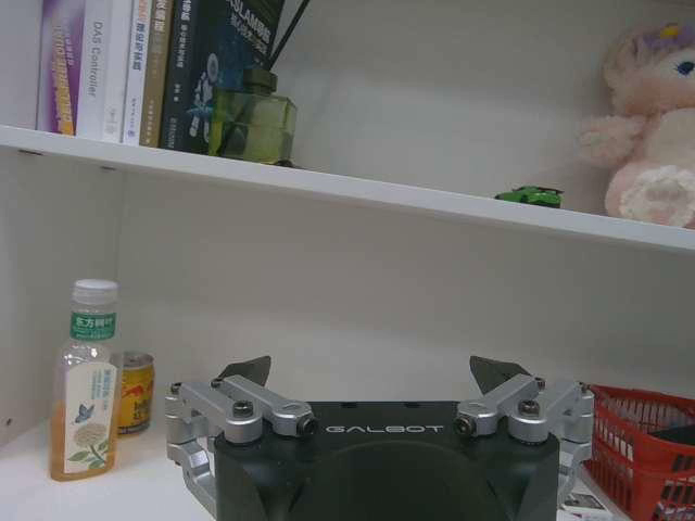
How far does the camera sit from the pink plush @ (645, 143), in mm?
Approximately 448 mm
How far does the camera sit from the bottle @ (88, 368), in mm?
Approximately 373 mm
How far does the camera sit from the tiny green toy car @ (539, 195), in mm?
Approximately 372 mm
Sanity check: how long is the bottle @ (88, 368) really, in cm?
Approximately 19.7 cm
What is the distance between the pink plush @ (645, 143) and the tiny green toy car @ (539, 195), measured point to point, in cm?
Approximately 19.5 cm
